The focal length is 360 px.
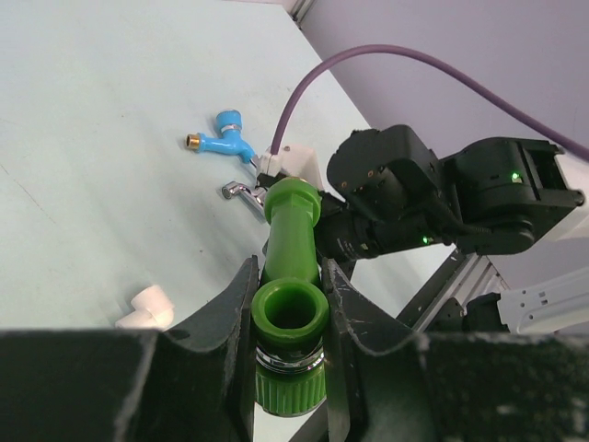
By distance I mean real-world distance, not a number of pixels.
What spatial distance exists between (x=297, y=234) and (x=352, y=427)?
0.083 m

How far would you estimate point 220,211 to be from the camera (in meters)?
0.506

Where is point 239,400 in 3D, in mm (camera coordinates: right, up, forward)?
(-12, -36, 73)

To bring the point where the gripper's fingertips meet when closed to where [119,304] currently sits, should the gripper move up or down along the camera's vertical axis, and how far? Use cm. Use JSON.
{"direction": "down", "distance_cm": 6.9}

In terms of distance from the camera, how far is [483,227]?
0.892 ft

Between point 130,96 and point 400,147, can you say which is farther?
point 130,96

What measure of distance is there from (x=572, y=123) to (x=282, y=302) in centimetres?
75.9

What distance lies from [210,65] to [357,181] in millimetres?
487

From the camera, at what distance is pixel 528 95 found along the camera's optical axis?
672 mm

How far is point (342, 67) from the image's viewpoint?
89.3 cm

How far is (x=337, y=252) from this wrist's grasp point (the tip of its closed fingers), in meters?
0.207

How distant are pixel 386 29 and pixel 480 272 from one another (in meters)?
0.580

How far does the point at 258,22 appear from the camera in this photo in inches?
30.47

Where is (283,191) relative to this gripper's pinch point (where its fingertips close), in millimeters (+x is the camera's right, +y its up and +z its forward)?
(-5, 33, 18)

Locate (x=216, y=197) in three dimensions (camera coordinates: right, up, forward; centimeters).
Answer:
(-11.6, 3.8, 51.4)

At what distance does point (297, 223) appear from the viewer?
0.496ft

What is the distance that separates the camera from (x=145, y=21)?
1.948 ft

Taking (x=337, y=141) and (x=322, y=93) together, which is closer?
(x=337, y=141)

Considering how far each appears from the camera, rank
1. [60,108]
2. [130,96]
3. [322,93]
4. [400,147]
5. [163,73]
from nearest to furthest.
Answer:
[400,147], [60,108], [130,96], [163,73], [322,93]

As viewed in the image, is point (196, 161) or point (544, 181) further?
point (196, 161)

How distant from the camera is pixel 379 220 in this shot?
0.965ft

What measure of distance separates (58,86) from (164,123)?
13.4 centimetres

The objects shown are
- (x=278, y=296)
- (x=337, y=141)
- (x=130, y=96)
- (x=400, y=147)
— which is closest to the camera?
(x=278, y=296)

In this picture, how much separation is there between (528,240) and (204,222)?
14.60 inches

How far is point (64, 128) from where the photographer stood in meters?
0.438

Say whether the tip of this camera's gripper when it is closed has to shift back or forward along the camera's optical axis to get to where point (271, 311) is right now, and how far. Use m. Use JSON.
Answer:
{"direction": "back", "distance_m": 0.036}

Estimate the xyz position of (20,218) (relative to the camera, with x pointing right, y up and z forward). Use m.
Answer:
(-0.288, 0.005, 0.370)
